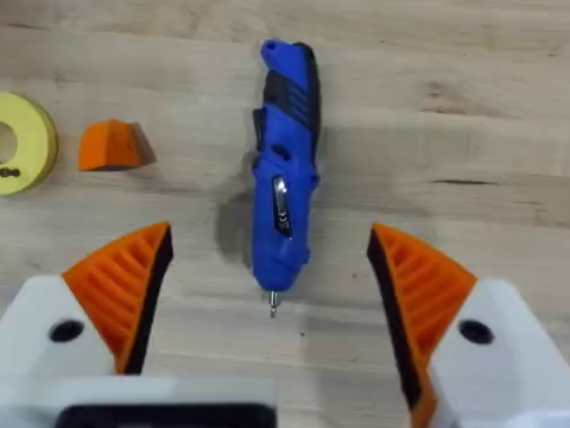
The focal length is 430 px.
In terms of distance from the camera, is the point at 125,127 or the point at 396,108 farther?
the point at 396,108

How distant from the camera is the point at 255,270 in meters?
0.362

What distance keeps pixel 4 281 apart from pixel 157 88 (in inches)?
8.93

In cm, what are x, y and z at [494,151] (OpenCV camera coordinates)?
(18.5, -5.6, 39.7)

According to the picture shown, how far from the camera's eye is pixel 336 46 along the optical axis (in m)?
0.381

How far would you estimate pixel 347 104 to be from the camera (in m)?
0.386

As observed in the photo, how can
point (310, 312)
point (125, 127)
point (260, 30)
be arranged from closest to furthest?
point (125, 127) < point (260, 30) < point (310, 312)

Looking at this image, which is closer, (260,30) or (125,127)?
(125,127)

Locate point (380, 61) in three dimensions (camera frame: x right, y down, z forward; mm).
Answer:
(83, -134, 384)

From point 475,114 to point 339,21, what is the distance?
5.72 inches

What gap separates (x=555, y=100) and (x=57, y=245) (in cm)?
46.3

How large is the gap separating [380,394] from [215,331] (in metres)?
0.165

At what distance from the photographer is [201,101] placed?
14.93 inches

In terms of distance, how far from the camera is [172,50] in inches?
14.70

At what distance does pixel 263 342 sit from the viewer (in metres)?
0.404

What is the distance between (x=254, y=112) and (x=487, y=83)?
0.207m

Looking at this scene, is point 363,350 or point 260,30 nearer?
point 260,30

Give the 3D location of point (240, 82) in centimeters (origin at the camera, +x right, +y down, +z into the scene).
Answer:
(-4.0, -11.6, 37.9)

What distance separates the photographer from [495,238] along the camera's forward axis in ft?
1.327

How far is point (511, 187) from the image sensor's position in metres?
0.401

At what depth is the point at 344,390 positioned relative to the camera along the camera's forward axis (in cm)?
41.3

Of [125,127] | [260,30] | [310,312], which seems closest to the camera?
[125,127]

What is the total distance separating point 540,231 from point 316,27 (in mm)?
271
